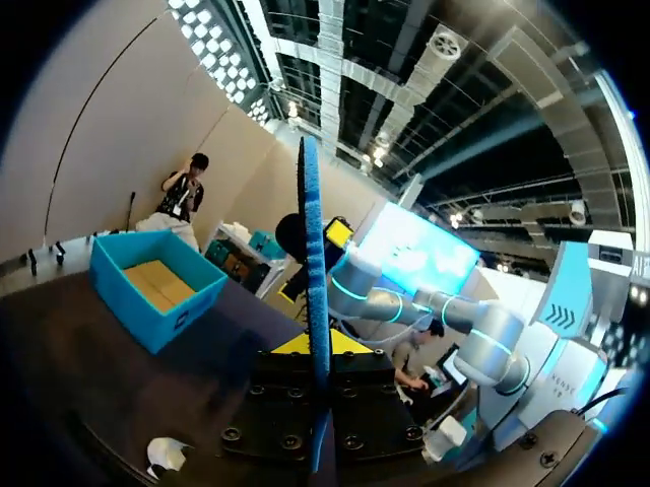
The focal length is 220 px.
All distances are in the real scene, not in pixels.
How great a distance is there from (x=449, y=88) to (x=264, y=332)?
428.9cm

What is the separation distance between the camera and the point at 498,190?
3467mm

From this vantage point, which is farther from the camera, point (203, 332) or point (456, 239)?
point (456, 239)

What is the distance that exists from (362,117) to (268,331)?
18.328ft

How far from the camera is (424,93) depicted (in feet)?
8.27

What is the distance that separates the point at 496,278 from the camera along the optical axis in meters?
2.76

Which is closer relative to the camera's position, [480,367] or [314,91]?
[480,367]

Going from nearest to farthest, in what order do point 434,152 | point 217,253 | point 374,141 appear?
1. point 217,253
2. point 434,152
3. point 374,141

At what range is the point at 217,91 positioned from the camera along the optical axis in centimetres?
153.8

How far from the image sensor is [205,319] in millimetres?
603

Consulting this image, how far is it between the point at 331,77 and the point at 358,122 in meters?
1.91

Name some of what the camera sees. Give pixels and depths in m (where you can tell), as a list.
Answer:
- insole (313, 255): 0.078 m
- shoe (168, 455)

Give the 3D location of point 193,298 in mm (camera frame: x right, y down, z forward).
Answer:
(-319, 123, 451)

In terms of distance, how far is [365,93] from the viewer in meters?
3.82

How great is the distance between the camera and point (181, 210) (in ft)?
5.71

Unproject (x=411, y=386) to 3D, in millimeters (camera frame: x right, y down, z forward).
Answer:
(834, 1288, 1588)

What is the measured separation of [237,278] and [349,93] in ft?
15.34

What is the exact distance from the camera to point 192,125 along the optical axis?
5.169 feet
